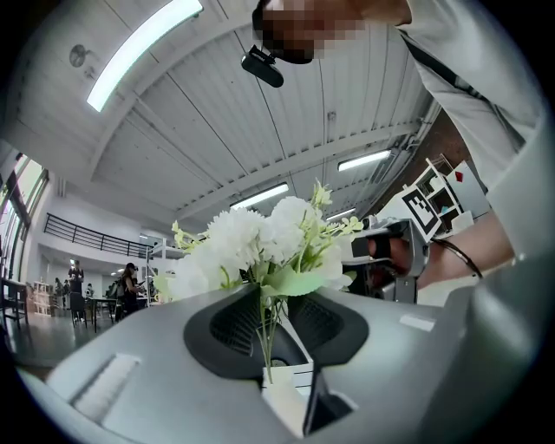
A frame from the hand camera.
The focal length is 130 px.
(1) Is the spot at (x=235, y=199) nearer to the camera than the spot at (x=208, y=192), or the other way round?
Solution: spot at (x=208, y=192)
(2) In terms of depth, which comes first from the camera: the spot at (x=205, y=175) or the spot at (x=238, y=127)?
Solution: spot at (x=238, y=127)
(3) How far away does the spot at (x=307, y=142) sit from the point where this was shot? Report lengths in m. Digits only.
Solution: 2.0
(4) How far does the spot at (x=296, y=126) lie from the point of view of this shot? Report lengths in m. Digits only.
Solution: 1.7
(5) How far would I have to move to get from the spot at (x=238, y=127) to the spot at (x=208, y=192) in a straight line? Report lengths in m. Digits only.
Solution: 1.5
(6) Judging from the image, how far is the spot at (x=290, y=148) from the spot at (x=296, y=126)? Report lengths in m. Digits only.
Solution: 0.4
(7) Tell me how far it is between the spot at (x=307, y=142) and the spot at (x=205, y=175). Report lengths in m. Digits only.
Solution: 1.8
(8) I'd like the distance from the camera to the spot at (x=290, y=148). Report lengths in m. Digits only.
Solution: 2.0
